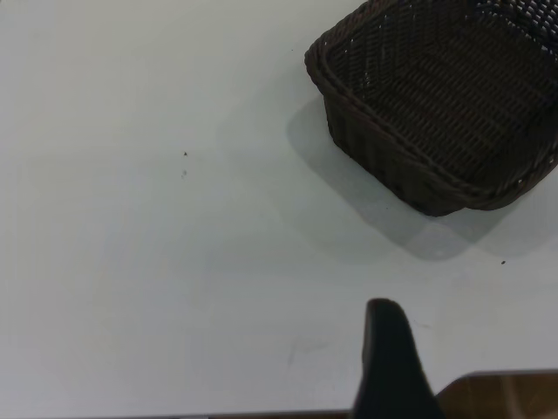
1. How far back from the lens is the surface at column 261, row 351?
Depth: 16.3 inches.
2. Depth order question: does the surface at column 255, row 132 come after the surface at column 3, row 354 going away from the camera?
Yep
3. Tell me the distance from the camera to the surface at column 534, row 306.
The surface at column 534, row 306 sits about 17.2 inches away.
